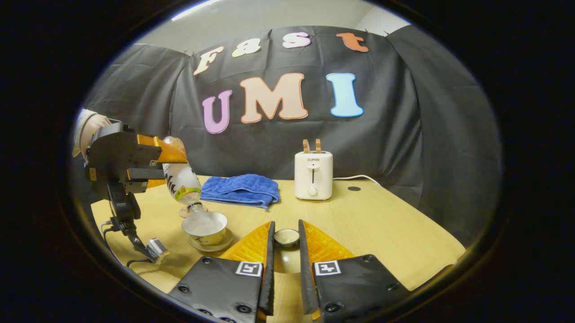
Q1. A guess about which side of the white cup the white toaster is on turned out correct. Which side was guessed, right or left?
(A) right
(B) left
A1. A

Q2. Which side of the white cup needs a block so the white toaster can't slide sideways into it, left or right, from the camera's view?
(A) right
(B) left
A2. A

